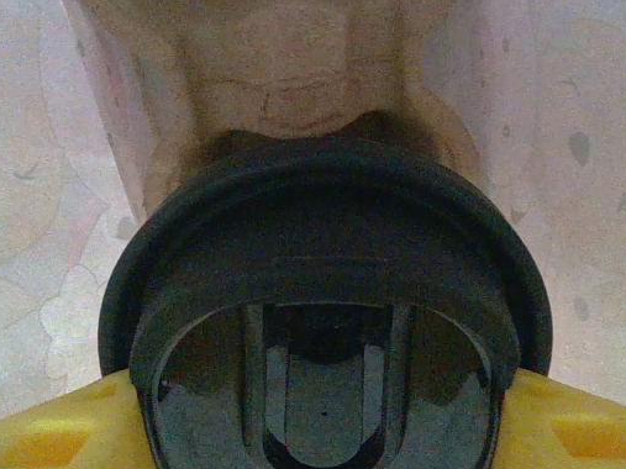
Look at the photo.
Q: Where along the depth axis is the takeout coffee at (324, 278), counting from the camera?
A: Approx. 6.9 centimeters.
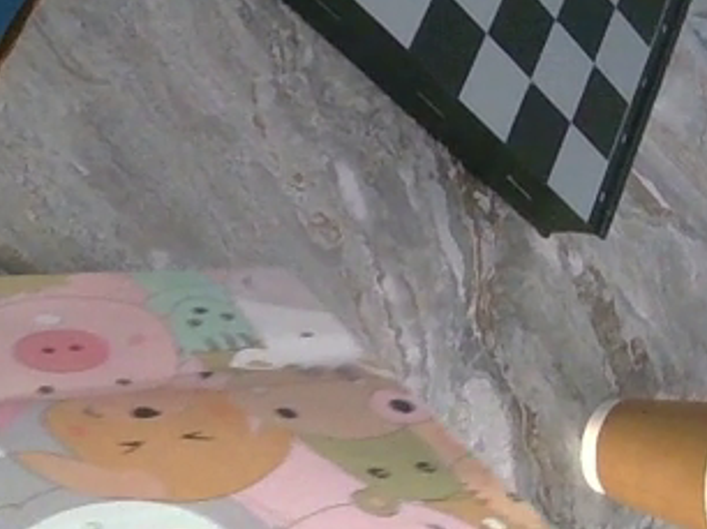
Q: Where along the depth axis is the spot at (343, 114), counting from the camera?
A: Approx. 45.7 centimeters.
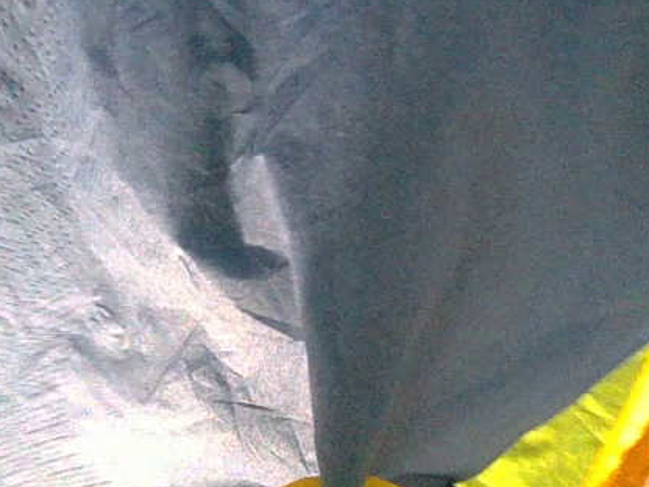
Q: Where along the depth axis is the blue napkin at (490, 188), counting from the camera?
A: Approx. 14.1 centimeters.
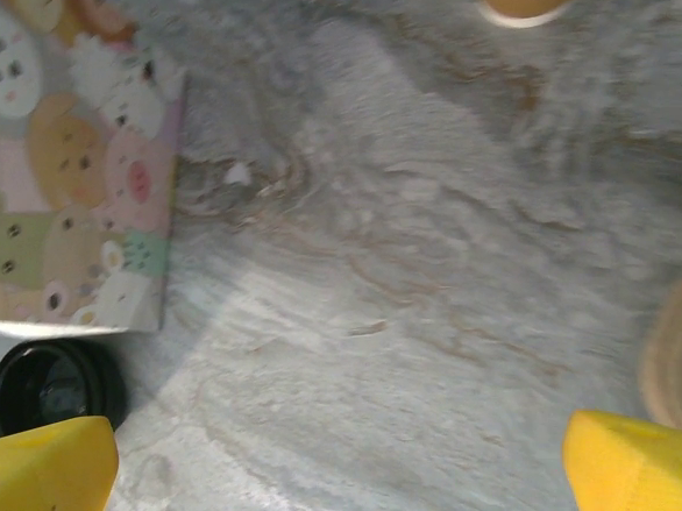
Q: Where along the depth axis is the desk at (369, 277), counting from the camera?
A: Approx. 28.6 centimeters.
